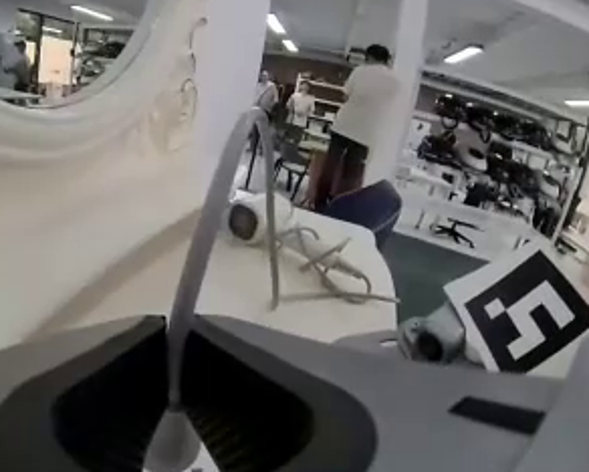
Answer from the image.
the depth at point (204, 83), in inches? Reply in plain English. The z-distance from the camera to point (204, 83) is 20.6 inches.
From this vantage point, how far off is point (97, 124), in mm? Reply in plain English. Relative to the camera, point (97, 124) sits at a depth of 262 millimeters.
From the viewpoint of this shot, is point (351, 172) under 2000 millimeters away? no
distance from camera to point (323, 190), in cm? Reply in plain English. Point (323, 190) appears at a camera distance of 307.5 centimeters.
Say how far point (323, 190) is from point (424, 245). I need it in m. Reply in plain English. The estimated distance from point (424, 245) to point (323, 190) is 1.605 meters.
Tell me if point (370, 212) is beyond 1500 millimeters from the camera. no
